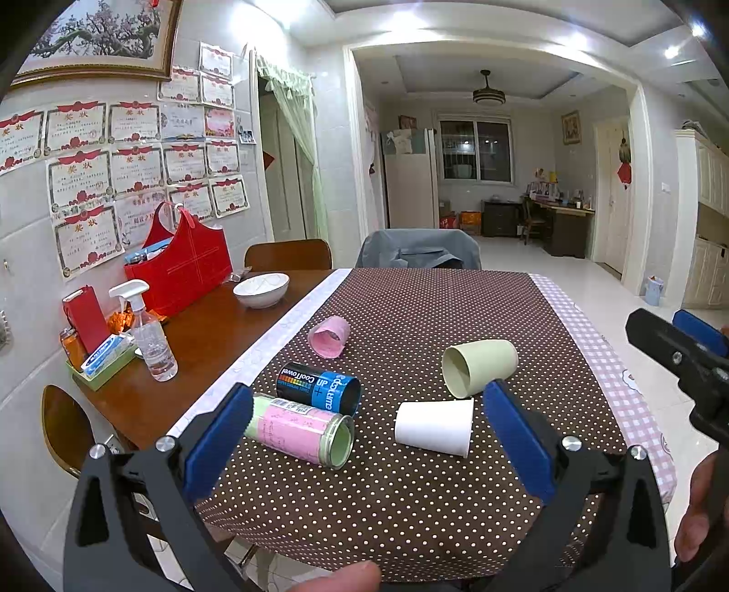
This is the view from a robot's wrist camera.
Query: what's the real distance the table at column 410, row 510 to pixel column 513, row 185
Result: 5.152 m
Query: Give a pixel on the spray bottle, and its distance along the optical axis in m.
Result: column 148, row 335, 0.414 m
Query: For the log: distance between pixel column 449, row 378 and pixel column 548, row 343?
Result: 0.239 m
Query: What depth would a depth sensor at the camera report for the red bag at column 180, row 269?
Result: 0.768 m
